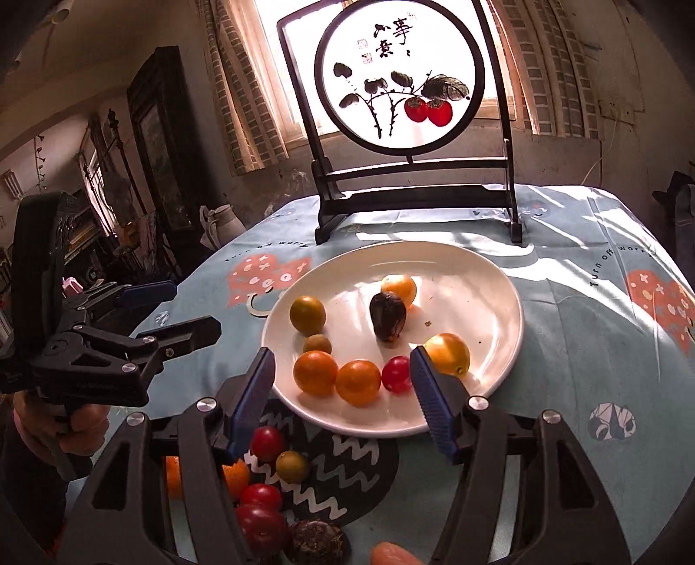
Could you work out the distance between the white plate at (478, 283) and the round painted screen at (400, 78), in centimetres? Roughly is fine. 33 centimeters.
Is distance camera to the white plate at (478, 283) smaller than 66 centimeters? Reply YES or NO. YES.
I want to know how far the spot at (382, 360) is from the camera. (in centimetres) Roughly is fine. 23 centimeters.
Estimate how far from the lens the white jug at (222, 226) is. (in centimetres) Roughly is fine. 100 centimeters.
